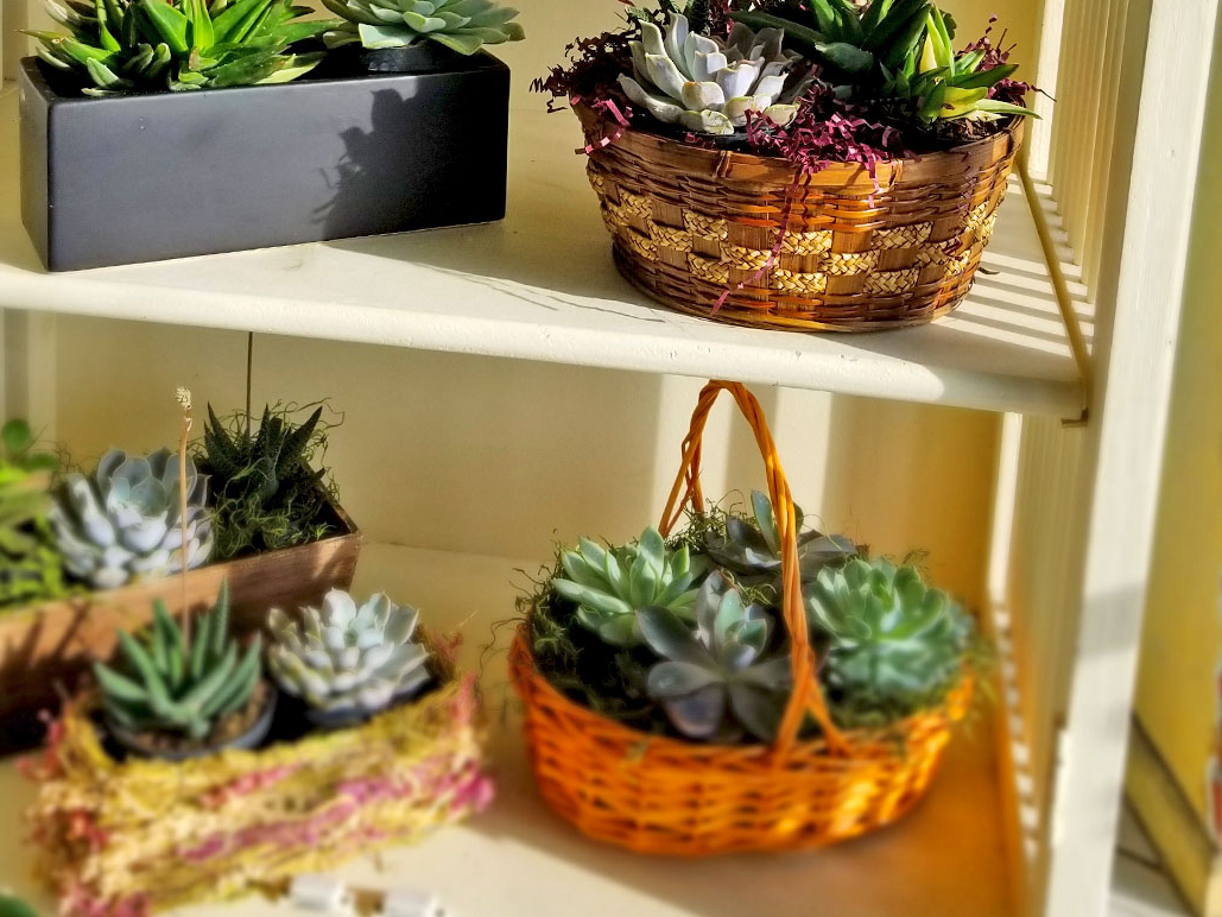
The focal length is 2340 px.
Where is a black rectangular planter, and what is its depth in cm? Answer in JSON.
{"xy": [259, 163], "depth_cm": 132.2}
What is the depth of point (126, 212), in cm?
129.1
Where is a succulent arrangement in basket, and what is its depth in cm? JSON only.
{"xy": [801, 61], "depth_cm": 126.0}
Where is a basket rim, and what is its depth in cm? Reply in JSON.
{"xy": [719, 752], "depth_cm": 130.7}
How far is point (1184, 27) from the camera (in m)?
1.16
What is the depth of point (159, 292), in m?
1.27
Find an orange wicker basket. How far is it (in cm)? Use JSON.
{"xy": [732, 779], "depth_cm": 131.2}
